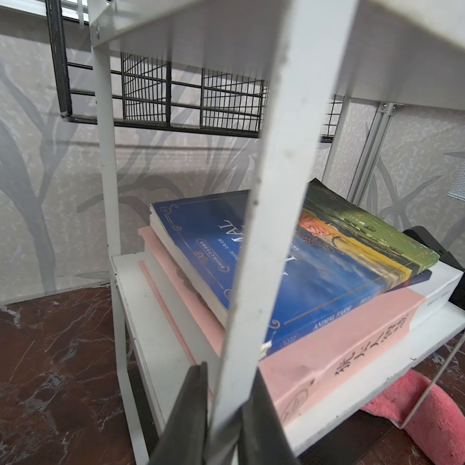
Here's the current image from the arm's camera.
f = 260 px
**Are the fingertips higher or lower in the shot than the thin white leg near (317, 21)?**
lower

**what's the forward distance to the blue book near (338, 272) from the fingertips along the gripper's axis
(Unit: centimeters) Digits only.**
8.7

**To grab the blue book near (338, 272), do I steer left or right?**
right

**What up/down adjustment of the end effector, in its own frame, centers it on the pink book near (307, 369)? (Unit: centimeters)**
3.1 down

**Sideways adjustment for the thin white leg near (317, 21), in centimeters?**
1.4 to the right

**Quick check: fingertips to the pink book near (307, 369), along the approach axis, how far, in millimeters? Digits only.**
26

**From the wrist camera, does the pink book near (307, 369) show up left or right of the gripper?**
right

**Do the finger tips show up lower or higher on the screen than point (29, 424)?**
higher

